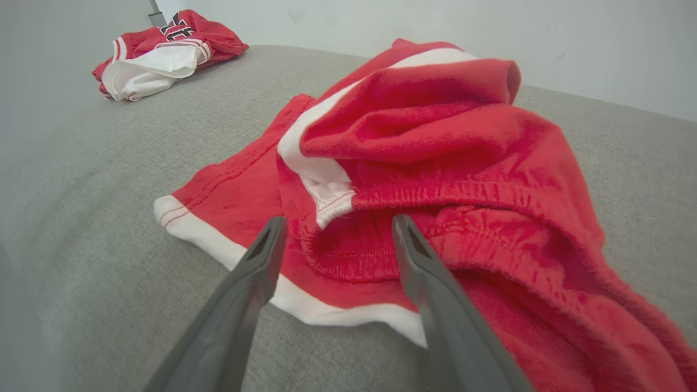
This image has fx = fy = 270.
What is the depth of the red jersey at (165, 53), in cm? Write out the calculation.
Real span ≈ 20.1 cm
Opposite edges: (97, 81), (228, 28)
Apparent span = sqrt((228 - 97)^2 + (81 - 28)^2) = 141 px
Depth = focal length * real span / apparent span = 270 * 20.1 / 141 = 38.5 cm
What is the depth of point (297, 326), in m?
0.126
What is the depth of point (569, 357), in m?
0.106
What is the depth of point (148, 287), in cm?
15.5
